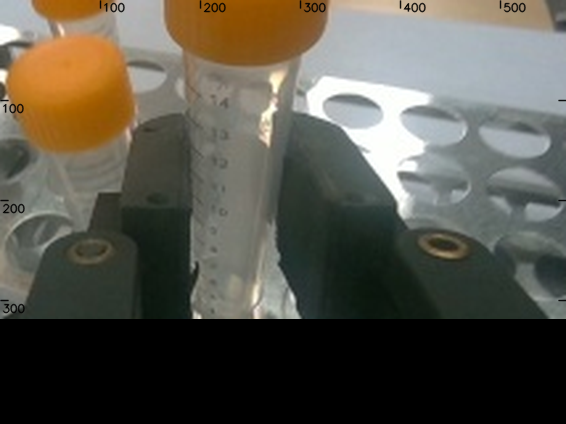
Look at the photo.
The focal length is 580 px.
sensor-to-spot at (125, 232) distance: 0.075m.
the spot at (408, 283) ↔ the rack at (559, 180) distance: 0.112m.
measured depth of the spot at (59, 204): 0.145m.
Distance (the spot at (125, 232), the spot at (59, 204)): 0.079m.
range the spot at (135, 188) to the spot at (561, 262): 0.115m.
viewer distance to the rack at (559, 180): 0.168m.
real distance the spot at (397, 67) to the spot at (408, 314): 0.266m.
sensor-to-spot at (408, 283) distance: 0.072m.
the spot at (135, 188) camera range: 0.078m.
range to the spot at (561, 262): 0.150m.
